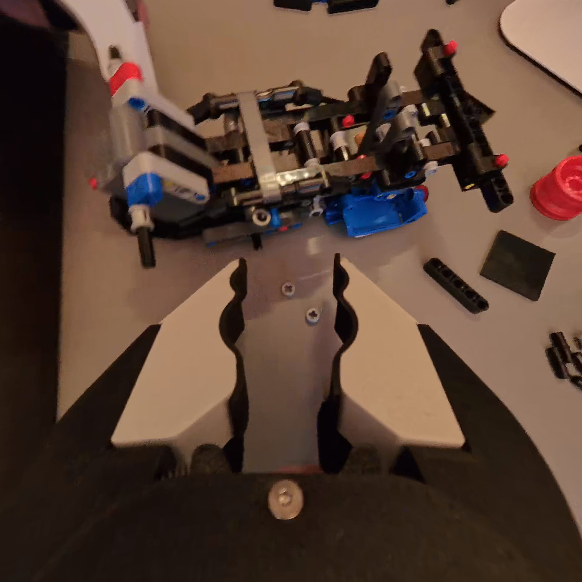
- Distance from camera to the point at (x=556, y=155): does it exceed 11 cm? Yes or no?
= Yes.
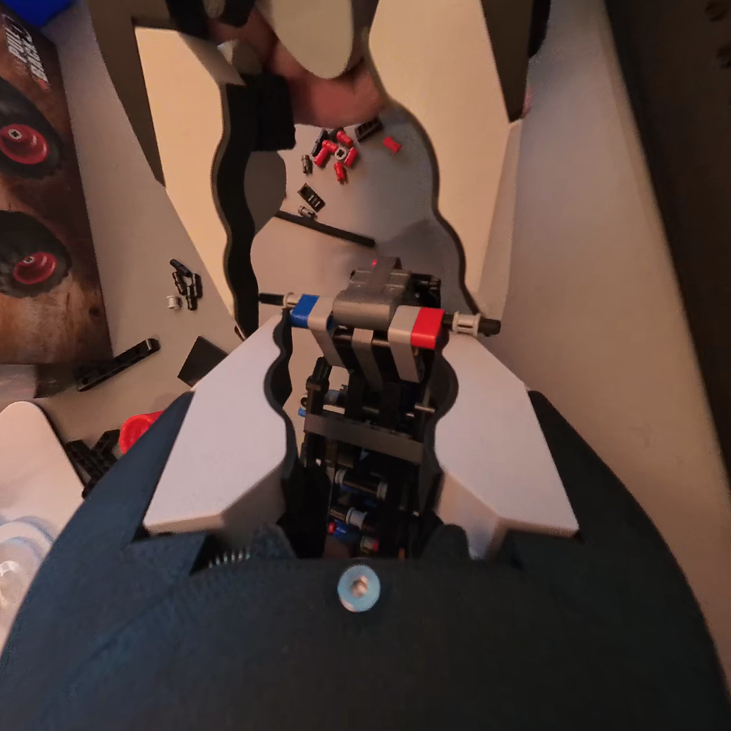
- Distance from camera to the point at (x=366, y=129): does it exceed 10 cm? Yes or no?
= Yes.
